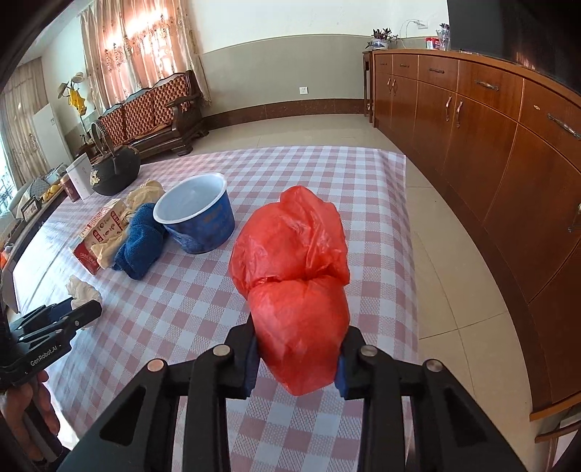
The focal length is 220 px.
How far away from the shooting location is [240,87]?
6.268 feet

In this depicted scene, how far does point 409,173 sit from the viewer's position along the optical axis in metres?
1.136

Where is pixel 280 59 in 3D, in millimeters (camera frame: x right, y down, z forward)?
(-133, -1977, 1670)

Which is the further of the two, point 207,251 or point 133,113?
point 133,113

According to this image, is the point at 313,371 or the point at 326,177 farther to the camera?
the point at 326,177

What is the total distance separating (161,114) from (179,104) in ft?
1.703

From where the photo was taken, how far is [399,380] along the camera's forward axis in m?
0.058

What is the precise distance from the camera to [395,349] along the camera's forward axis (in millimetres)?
131

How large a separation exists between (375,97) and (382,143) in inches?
20.84

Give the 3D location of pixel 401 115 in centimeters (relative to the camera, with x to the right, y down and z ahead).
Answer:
(73.9, -92.1, 118.5)

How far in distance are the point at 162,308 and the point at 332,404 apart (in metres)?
0.161

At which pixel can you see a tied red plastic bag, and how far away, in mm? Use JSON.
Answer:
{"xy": [294, 276], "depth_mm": 95}

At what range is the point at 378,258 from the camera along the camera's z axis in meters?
0.182

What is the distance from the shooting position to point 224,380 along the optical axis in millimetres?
64

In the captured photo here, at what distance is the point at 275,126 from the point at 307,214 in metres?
2.250

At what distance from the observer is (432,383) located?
5.4 cm

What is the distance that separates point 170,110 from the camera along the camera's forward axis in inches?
71.96

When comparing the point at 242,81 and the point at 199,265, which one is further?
the point at 242,81
